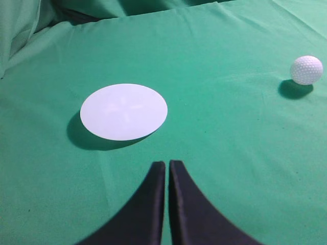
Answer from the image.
The gripper's remaining advance to be level with the plate at (123,111) is 8.7 in.
The lateral move that lines the hand up with the plate at (123,111) is 2.3 in left.
